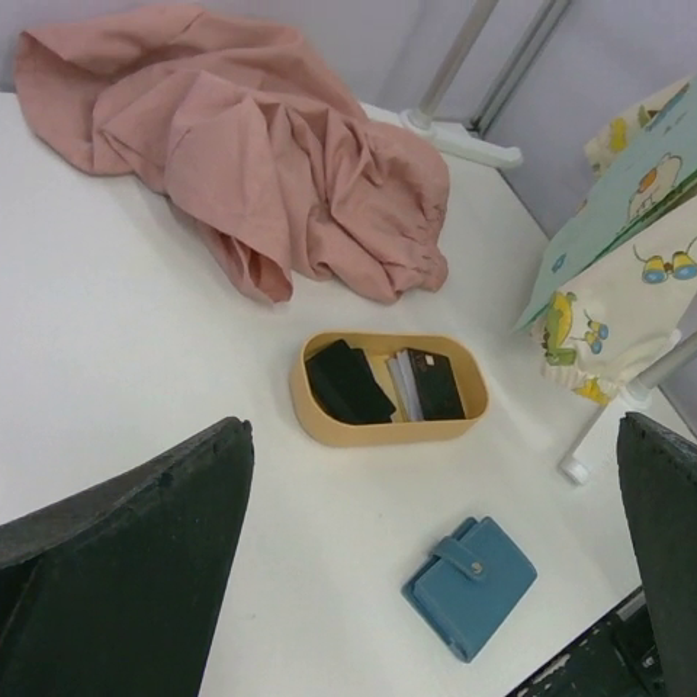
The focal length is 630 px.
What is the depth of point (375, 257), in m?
0.665
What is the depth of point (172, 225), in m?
0.607
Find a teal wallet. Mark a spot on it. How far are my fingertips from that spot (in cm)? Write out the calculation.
Where the fingertips would meet: at (433, 429), depth ≈ 14.9 cm
Teal wallet: at (475, 577), depth ≈ 51.6 cm
Ahead = object depth - fingertip depth = 51.6 - 14.9 = 36.7 cm
Right of the fingertips ≈ 3.0 cm
Down from the fingertips ≈ 16.8 cm
Straight-line distance = sqrt(ahead^2 + right^2 + down^2) = sqrt(36.7^2 + 3.0^2 + 16.8^2) = 40.5 cm
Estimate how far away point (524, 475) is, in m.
0.637
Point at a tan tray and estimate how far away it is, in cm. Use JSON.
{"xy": [325, 429], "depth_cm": 52.8}
